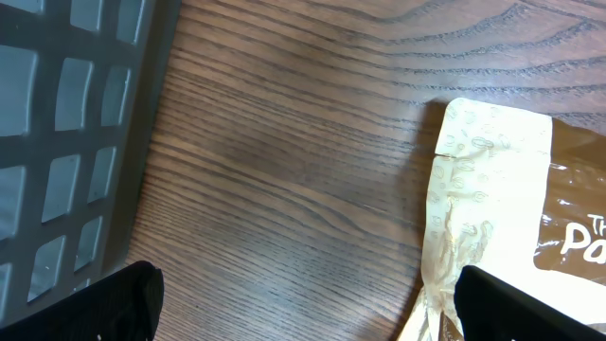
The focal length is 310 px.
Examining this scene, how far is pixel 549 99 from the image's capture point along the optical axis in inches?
5.85

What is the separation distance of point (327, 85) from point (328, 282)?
0.375 feet

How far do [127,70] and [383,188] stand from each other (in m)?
0.137

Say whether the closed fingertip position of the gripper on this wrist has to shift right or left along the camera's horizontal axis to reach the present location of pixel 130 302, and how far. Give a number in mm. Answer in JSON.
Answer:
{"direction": "left", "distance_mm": 46}

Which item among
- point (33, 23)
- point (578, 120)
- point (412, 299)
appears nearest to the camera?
point (33, 23)

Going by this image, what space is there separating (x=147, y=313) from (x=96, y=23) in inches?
3.91

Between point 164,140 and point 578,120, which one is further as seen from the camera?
point 164,140

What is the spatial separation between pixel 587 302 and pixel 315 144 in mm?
135

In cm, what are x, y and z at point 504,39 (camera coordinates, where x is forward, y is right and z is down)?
(14.8, 9.7, -6.4)

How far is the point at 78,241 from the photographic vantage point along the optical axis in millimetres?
135

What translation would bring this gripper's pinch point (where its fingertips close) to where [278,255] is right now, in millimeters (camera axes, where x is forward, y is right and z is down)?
(92, -15, 17)

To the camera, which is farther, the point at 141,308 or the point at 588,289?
the point at 588,289

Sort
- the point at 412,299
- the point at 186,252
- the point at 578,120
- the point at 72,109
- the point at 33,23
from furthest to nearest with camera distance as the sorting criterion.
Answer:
the point at 186,252
the point at 412,299
the point at 578,120
the point at 72,109
the point at 33,23

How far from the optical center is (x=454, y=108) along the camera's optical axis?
0.136m

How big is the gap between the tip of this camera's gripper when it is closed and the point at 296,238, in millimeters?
88

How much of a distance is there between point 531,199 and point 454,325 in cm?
6.9

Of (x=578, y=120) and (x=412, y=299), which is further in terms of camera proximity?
(x=412, y=299)

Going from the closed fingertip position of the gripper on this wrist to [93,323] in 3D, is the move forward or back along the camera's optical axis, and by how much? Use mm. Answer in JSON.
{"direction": "back", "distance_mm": 26}

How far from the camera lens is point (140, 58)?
13.9 centimetres

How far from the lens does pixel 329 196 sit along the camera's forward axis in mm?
176

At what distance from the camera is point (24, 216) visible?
0.102 m

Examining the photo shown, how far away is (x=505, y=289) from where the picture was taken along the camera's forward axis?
7.6cm

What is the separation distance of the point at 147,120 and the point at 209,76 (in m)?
0.044

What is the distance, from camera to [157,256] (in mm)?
203

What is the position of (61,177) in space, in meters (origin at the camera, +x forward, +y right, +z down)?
(0.113, -0.090, 0.002)

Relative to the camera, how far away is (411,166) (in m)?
0.165

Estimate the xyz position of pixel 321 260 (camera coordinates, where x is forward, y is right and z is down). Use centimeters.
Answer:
(18.3, 1.0, 5.3)
